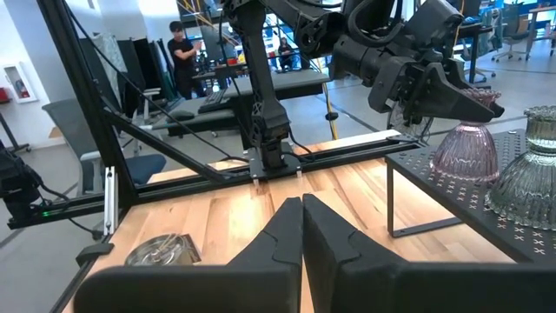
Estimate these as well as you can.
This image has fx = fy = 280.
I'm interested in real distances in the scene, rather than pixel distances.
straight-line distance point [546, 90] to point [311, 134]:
3.09 m.
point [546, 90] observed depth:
3.58 m.
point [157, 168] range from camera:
2.09 m.
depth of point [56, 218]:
0.68 m.
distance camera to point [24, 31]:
3.96 m.
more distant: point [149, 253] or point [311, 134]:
Point [311, 134].
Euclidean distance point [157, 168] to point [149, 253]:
1.88 m.
